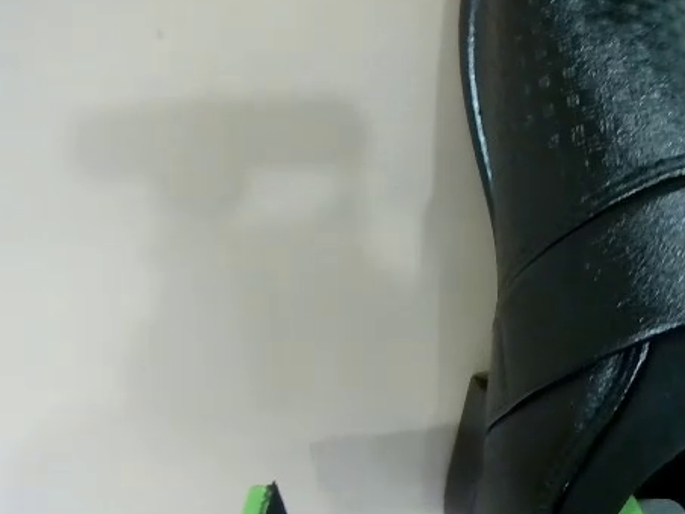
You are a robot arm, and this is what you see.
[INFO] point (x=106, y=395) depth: 15cm.
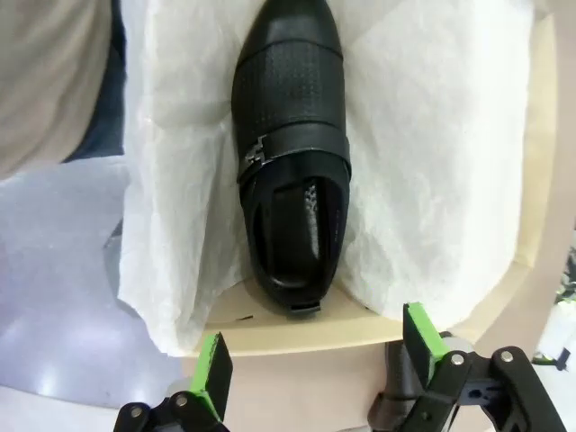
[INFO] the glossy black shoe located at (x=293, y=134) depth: 19cm.
